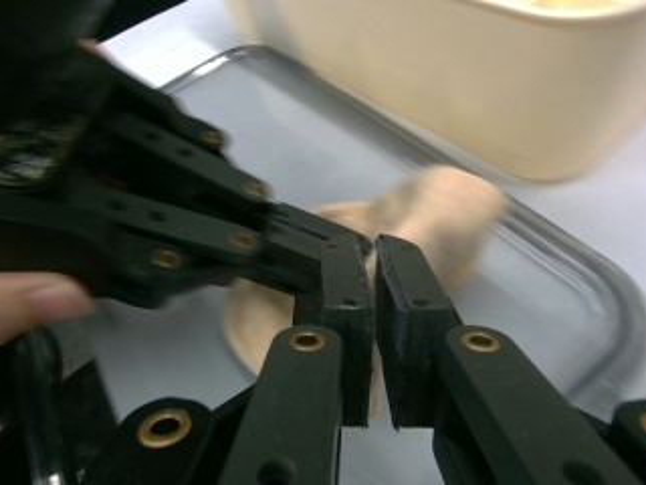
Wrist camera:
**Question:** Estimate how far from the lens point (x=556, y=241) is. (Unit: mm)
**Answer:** 163

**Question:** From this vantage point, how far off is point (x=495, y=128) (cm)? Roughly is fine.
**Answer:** 17

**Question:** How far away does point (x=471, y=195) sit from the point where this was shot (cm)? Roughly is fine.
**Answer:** 13

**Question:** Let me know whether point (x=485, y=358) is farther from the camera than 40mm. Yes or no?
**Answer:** yes

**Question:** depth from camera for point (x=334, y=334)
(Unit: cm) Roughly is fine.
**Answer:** 8

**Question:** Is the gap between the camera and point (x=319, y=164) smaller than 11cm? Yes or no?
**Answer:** no

